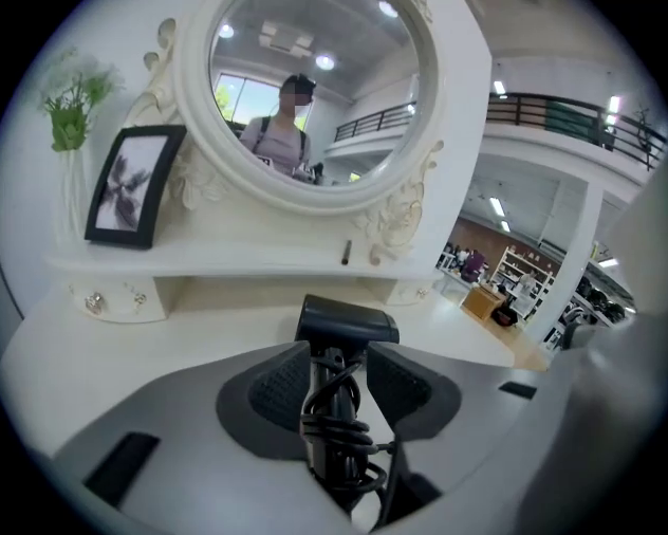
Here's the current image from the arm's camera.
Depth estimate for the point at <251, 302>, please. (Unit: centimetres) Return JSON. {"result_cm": 23.4}
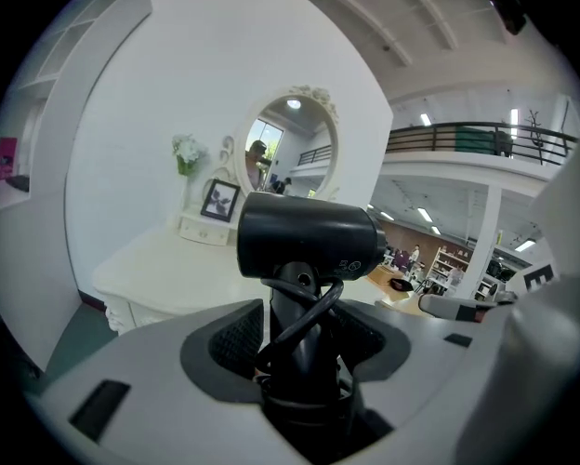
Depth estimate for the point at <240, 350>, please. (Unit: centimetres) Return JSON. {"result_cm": 7.2}
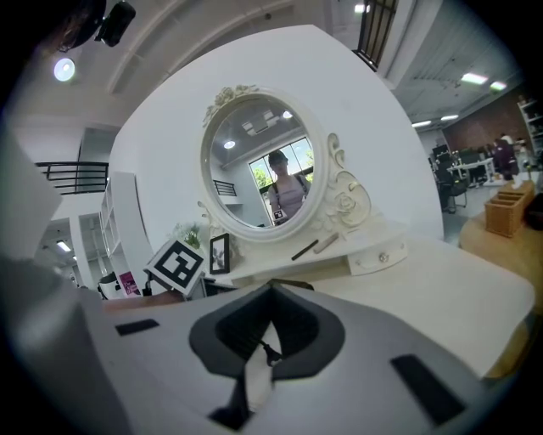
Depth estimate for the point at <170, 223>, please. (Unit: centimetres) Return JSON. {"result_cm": 65.8}
